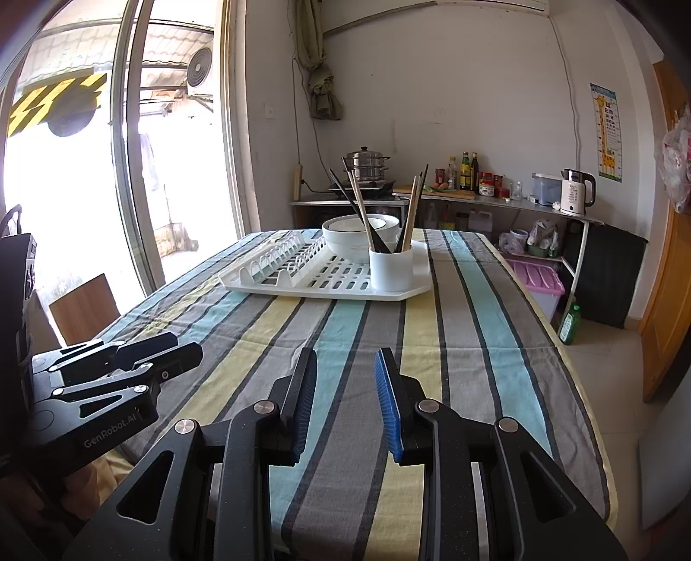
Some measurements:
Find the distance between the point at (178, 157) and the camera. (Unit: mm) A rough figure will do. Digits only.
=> 2372
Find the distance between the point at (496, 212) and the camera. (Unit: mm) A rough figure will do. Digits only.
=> 1460
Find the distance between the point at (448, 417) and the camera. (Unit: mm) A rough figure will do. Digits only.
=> 71
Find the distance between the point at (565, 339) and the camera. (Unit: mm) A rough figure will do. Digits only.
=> 1106
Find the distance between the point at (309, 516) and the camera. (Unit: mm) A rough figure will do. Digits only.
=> 132
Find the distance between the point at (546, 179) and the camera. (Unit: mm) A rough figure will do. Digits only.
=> 1078
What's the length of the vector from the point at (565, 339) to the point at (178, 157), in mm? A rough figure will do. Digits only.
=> 3888
